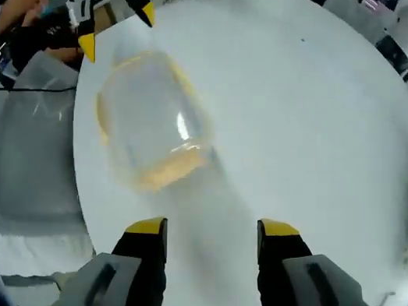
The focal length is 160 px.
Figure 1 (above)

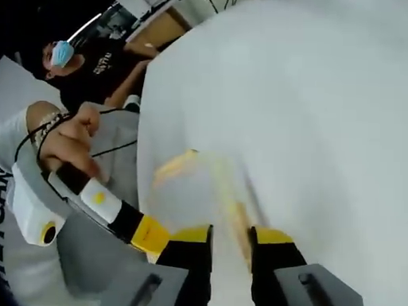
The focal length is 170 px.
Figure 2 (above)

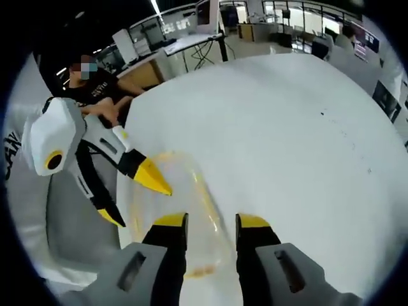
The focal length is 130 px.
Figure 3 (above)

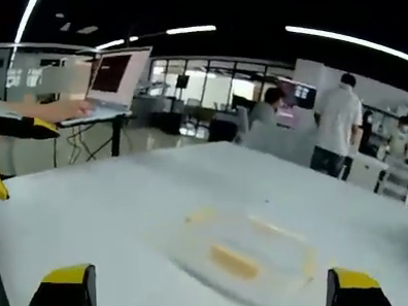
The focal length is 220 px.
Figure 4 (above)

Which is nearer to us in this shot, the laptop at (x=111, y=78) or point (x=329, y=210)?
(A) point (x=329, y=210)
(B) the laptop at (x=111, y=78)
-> (A) point (x=329, y=210)
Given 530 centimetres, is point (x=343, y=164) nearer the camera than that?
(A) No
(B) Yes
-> (B) Yes
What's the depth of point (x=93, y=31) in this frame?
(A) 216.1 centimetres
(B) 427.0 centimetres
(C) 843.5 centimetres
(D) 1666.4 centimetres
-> (B) 427.0 centimetres
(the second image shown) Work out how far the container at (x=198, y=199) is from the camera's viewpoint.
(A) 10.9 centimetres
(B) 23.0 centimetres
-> (B) 23.0 centimetres
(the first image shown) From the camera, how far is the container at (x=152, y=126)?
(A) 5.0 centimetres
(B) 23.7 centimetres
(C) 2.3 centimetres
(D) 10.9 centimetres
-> (B) 23.7 centimetres
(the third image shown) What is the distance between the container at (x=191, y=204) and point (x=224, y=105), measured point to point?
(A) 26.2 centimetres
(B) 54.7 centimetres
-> (A) 26.2 centimetres
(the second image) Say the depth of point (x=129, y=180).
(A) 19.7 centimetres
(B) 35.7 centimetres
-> (B) 35.7 centimetres
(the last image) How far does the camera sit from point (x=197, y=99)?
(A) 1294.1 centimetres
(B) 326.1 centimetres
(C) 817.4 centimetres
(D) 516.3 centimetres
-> (D) 516.3 centimetres
